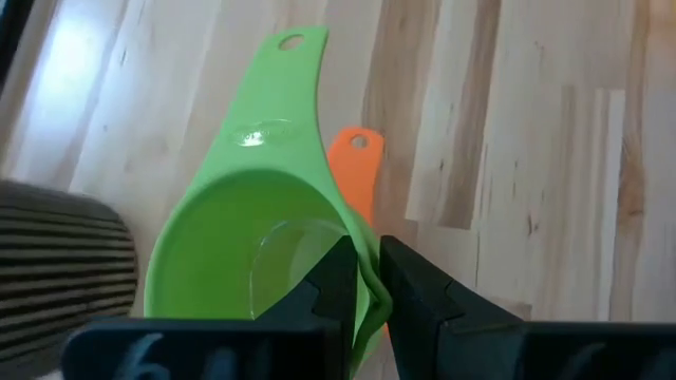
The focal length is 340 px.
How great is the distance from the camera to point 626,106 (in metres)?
0.230

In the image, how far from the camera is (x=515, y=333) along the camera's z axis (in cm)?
3.7

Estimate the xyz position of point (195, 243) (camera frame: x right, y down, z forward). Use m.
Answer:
(-0.052, 0.018, 0.123)

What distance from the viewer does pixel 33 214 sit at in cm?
19.2

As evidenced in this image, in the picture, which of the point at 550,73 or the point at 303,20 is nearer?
the point at 550,73

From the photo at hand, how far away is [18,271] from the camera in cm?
16.8

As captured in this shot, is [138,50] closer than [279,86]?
No

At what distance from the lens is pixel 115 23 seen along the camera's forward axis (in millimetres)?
298

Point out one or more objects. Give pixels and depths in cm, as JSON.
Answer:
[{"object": "green measuring cup", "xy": [255, 232], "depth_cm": 13.7}]

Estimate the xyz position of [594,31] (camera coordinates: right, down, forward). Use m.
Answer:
(0.182, -0.116, 0.242)

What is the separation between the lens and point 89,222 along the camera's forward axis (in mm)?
231

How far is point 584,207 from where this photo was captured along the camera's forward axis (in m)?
0.223

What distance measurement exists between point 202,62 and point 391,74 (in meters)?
0.155

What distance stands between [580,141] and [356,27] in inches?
7.16

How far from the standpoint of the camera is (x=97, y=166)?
27.5 cm

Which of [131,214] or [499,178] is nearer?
[499,178]

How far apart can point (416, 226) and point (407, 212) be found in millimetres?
11

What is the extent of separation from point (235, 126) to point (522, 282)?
20.2 cm
